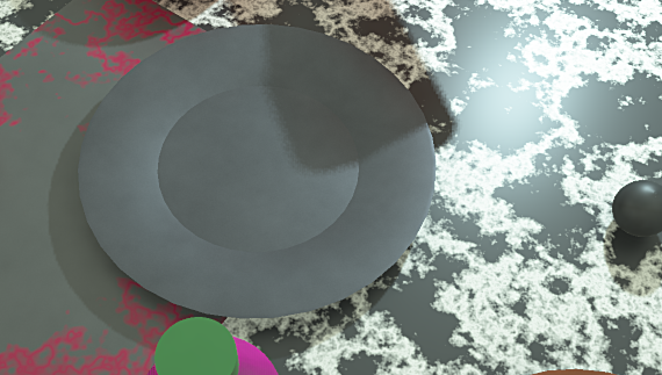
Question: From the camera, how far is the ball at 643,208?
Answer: 50.1 centimetres

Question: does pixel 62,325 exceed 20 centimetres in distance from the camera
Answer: yes

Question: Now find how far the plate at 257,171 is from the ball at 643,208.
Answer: 26.9 centimetres

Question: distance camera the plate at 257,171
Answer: 54.0 centimetres

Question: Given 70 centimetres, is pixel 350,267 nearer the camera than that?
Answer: yes

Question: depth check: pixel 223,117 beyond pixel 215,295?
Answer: yes

